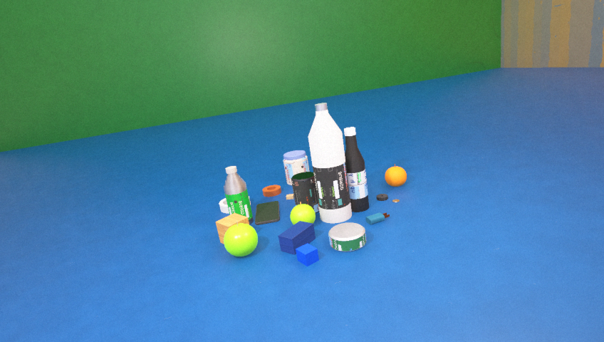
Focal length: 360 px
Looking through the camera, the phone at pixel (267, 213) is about 42.0 inches away.
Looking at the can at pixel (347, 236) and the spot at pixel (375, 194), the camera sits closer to the can at pixel (347, 236).
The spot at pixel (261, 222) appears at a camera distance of 39.9 inches.
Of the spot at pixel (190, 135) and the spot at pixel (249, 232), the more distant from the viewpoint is the spot at pixel (190, 135).
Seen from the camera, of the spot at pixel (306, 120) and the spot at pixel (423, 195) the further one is the spot at pixel (306, 120).
